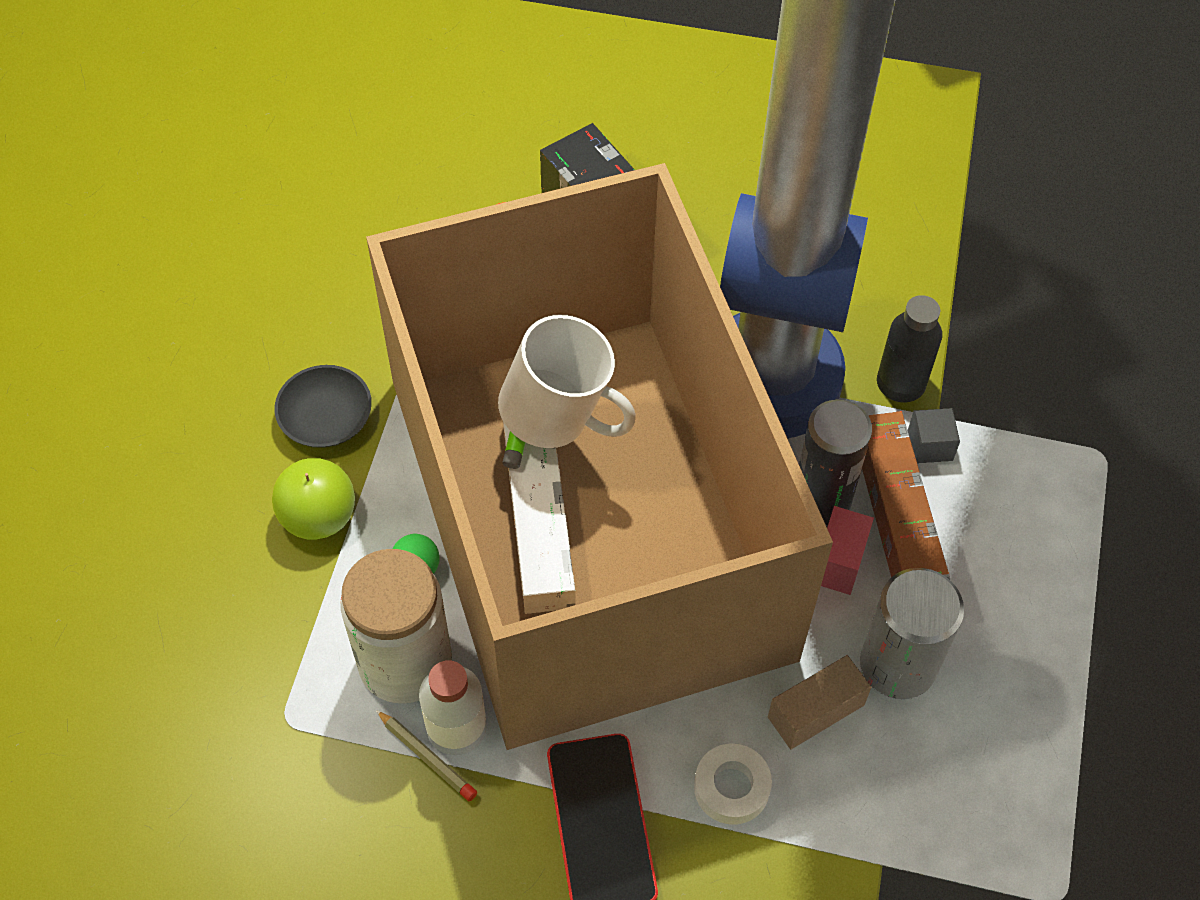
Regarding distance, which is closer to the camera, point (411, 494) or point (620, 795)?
point (620, 795)

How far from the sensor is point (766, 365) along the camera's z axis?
1.472m

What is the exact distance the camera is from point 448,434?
1524mm

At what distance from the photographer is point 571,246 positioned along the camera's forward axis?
1.451 m

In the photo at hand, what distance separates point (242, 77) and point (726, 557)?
749 millimetres

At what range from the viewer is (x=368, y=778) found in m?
1.360

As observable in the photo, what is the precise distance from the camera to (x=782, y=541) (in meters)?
1.329

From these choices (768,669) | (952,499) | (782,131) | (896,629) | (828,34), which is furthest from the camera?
(952,499)

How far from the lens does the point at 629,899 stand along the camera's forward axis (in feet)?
4.270

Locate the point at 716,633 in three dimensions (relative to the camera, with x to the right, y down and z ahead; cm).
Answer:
(9.1, 14.4, 130.2)

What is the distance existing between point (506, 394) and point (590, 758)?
12.42 inches

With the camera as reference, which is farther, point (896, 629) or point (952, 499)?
point (952, 499)

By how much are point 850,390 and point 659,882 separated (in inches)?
19.73

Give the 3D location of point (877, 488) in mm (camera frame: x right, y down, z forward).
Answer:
(244, 34, 1463)

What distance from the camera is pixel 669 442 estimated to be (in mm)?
1521

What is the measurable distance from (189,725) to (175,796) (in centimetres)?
6.1

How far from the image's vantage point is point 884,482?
4.791ft
